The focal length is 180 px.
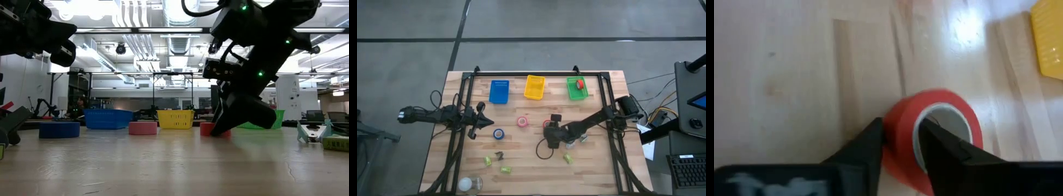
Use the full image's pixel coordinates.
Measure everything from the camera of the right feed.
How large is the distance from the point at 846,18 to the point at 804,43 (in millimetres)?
32

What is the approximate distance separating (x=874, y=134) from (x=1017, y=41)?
0.668 ft

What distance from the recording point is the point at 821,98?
0.331 feet

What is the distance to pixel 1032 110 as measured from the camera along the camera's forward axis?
0.596 ft

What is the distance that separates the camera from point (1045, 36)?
0.641ft

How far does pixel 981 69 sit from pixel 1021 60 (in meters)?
0.067

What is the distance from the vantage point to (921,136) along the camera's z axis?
96 millimetres

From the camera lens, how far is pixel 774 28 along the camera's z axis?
98 mm

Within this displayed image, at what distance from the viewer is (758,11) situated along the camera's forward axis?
3.79 inches

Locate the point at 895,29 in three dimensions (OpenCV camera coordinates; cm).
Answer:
(0.6, -5.0, 13.1)

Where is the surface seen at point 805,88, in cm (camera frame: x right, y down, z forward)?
(-4.5, -0.5, 9.9)

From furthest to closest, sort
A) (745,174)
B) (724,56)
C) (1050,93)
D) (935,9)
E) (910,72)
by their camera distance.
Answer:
(1050,93) > (935,9) > (910,72) > (724,56) > (745,174)

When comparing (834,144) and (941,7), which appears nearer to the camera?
(834,144)

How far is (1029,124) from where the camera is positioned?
0.175 metres

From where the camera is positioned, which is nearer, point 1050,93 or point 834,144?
point 834,144

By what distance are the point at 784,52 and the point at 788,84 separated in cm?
1.8

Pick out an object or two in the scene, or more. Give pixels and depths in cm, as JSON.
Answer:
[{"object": "red tape", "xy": [904, 126], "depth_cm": 9.4}]

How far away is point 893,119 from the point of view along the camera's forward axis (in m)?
0.099
